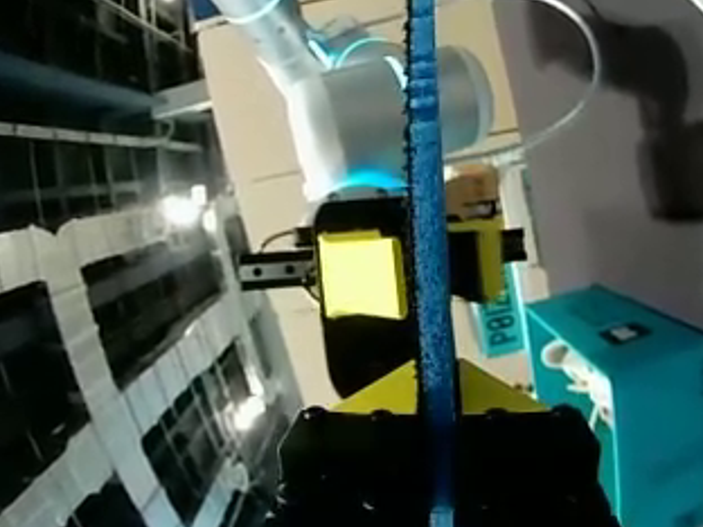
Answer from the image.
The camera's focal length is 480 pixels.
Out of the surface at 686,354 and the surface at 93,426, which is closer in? surface at 686,354
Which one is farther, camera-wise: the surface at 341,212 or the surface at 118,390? surface at 118,390
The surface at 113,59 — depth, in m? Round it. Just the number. 5.0
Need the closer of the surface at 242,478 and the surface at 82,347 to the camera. surface at 82,347
